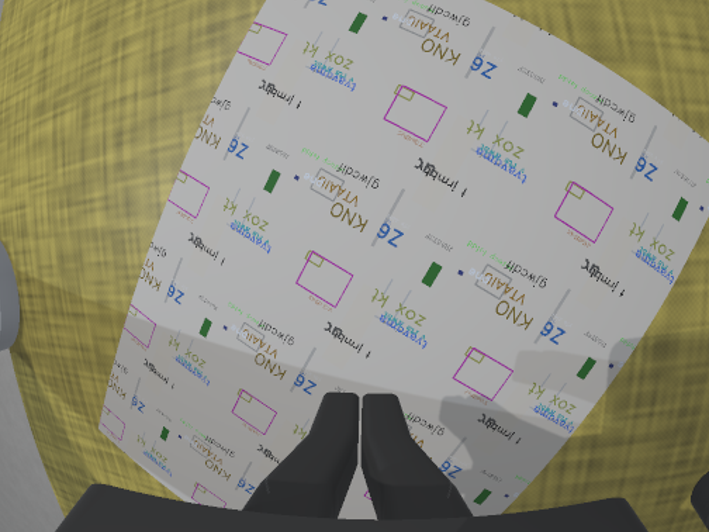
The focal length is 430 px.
1. Depth estimate for pixel 376,26, please. (in cm) No need to be exact.
15 cm
2. Depth estimate for pixel 293,68, please. (in cm) No need to be exact.
16 cm
3. Depth estimate for pixel 345,254, please. (in cm) No need to be exact.
17 cm
4. Depth estimate for pixel 227,435, please. (in cm) No need to be exact.
20 cm
5. Depth estimate for pixel 311,59, please. (in cm) No need to be exact.
16 cm
6. Depth estimate for pixel 76,238, please. (in cm) No need to be exact.
21 cm
7. Taking depth into account, what's the distance between pixel 543,133 and pixel 227,435? (in cm) No need to be exact.
20 cm
